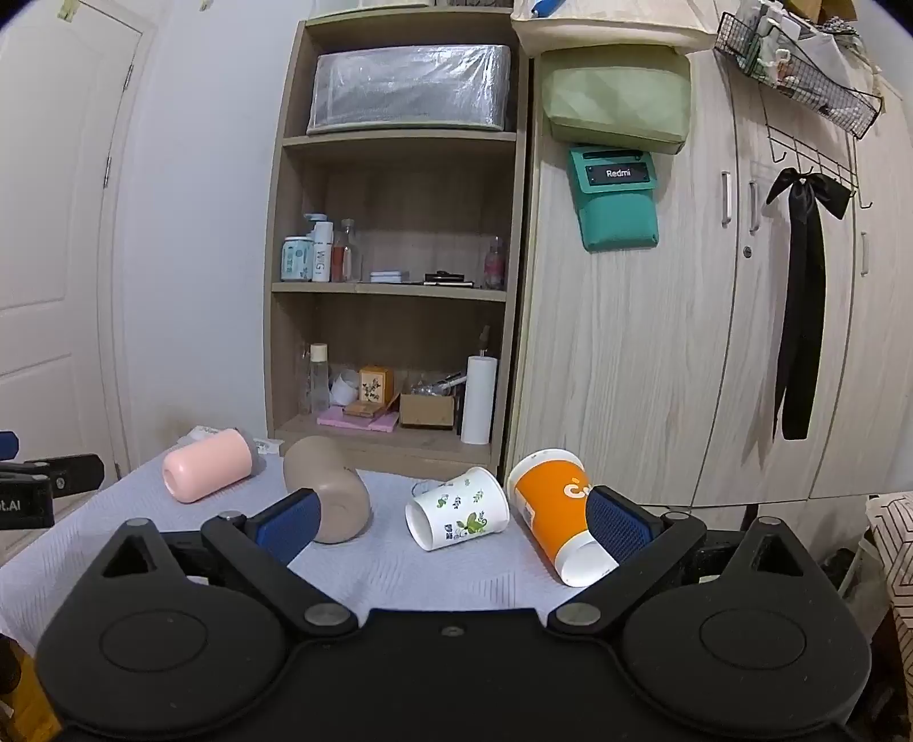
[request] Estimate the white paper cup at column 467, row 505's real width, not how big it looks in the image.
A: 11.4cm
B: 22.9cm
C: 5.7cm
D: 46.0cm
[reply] C: 5.7cm
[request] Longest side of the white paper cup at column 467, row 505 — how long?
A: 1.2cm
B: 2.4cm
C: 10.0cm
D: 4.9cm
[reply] C: 10.0cm
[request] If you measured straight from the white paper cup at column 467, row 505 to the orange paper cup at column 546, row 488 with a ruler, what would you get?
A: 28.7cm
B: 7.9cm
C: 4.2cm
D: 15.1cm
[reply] B: 7.9cm
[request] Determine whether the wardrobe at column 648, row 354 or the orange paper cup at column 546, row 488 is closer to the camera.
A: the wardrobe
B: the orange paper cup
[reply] B: the orange paper cup
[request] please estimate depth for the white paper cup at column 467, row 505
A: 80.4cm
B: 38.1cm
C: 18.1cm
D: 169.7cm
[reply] B: 38.1cm
